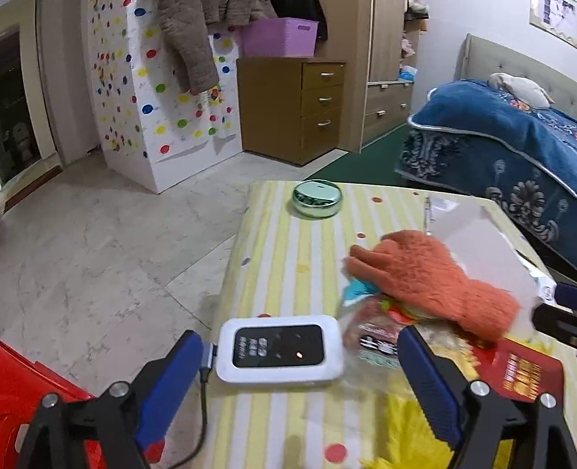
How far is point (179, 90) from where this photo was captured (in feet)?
3.681

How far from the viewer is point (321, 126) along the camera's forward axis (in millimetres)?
1443

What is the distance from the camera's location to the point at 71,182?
162.6cm

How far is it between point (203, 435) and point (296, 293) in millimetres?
157

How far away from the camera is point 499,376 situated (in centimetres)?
13.6

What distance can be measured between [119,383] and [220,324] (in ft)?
0.611

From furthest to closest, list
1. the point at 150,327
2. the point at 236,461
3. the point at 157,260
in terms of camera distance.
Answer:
the point at 157,260, the point at 150,327, the point at 236,461

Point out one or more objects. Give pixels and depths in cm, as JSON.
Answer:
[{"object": "white pocket router", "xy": [280, 355], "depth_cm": 18.9}]

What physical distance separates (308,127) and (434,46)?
1751 millimetres

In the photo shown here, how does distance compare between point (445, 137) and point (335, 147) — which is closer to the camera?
point (445, 137)

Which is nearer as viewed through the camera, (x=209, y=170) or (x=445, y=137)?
(x=445, y=137)

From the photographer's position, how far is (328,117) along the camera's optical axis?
145.4cm

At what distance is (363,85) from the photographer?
136.6 centimetres

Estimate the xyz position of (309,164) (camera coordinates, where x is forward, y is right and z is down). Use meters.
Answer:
(1.500, 0.117, -0.394)

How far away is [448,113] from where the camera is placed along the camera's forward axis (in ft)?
1.476

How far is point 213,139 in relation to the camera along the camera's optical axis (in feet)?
4.672

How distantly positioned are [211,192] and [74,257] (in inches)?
28.70

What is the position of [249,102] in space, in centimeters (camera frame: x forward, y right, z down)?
(142.7, -22.5, -75.5)
